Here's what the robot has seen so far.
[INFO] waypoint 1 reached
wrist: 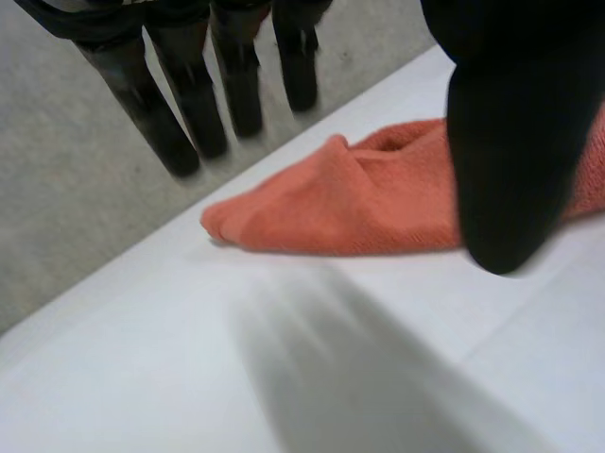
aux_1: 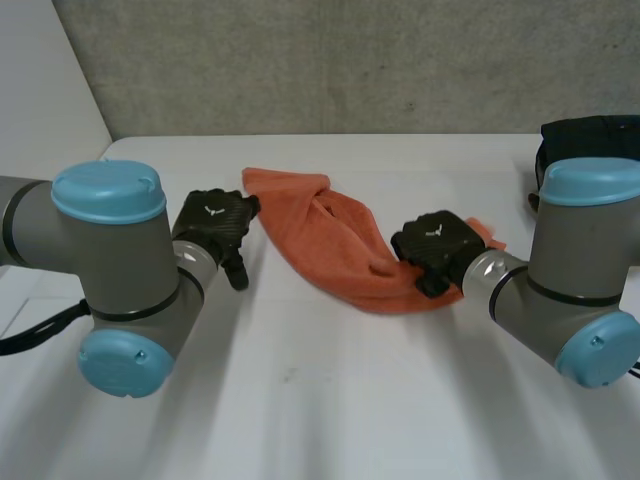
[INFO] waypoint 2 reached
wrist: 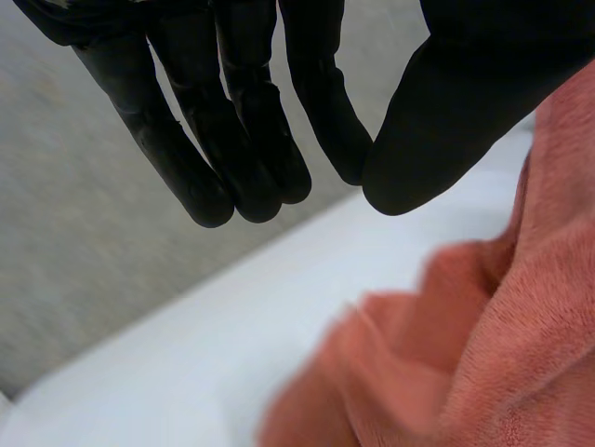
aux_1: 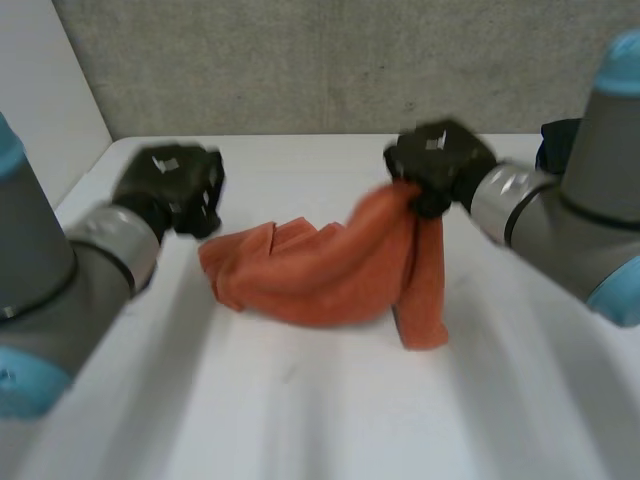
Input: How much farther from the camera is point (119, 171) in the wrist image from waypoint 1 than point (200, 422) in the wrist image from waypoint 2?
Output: 22.5 centimetres.
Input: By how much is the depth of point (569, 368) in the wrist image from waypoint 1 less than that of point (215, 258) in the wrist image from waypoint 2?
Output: 54.5 centimetres.
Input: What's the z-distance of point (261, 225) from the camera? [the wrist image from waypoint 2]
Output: 72.9 centimetres.
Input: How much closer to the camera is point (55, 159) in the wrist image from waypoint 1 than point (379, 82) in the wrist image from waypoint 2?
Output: 22.1 centimetres.
